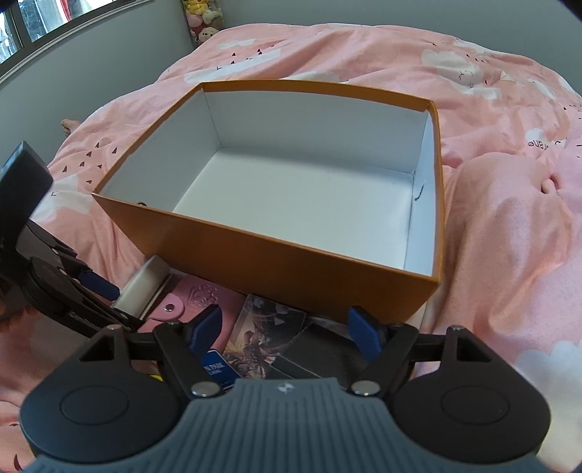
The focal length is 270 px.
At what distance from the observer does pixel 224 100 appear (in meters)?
0.33

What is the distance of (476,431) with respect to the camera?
0.117 feet

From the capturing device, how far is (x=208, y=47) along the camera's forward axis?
735 millimetres

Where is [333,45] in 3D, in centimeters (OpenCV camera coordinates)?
(9.8, -40.6, 43.6)

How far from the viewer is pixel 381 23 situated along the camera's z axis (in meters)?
1.33

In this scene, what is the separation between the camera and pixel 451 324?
0.18m

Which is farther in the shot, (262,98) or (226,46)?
(226,46)

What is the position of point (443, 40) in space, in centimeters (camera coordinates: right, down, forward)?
(58.7, -76.5, 66.4)

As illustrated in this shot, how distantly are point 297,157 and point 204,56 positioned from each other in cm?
64.8

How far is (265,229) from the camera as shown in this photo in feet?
1.03

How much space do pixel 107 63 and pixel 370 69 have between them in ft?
5.22

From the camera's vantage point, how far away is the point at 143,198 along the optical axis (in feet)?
0.94

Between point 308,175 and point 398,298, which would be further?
point 308,175

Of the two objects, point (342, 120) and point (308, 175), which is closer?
point (342, 120)

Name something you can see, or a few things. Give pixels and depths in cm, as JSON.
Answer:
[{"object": "pink bed cover", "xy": [509, 255], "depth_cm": 16.7}, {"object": "dark box", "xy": [320, 349], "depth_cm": 19.1}, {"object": "picture card", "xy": [262, 328], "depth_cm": 23.8}]

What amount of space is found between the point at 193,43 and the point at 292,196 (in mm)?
2207

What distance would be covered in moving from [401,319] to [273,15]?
2.23m

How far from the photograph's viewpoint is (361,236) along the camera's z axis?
29.1cm
